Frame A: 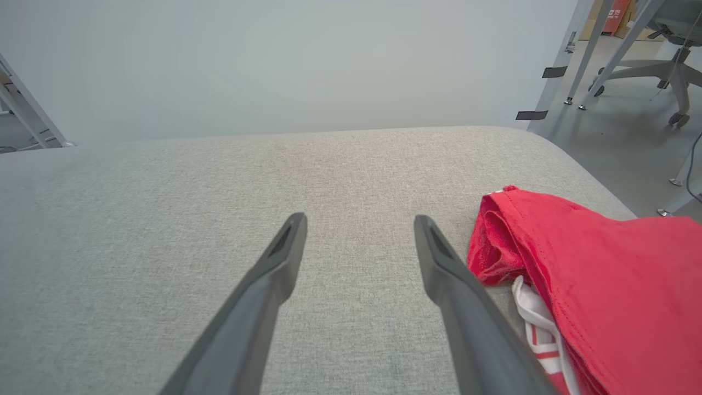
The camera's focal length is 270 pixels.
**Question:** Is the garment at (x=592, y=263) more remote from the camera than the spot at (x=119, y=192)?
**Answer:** No

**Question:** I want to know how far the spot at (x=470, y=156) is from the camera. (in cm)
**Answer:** 34

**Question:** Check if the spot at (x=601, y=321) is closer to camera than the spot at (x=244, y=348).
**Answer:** No

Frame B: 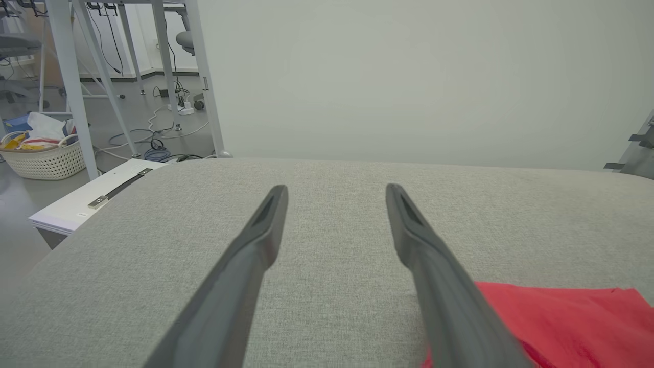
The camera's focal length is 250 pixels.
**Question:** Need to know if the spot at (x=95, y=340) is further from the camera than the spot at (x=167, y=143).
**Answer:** No

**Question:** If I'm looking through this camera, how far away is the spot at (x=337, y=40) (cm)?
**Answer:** 57

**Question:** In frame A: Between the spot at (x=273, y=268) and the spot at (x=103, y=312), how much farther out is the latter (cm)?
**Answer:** 11

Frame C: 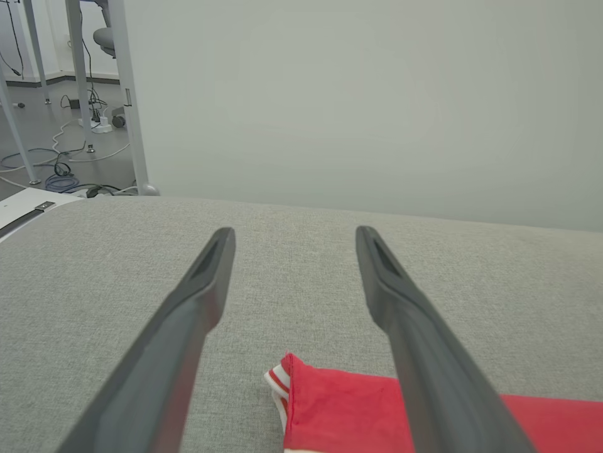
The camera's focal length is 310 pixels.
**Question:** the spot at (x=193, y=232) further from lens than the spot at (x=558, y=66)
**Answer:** No

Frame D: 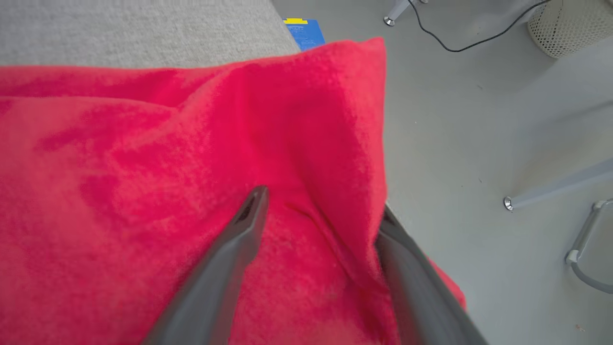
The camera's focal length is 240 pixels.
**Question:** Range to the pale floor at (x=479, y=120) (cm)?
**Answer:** 92

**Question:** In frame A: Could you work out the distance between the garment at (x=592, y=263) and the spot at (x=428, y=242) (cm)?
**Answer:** 17

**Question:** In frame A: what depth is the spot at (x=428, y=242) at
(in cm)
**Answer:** 9

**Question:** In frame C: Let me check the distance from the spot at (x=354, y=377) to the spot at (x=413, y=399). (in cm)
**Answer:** 16

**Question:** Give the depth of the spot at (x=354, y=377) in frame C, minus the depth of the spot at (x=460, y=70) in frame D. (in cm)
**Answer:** -75

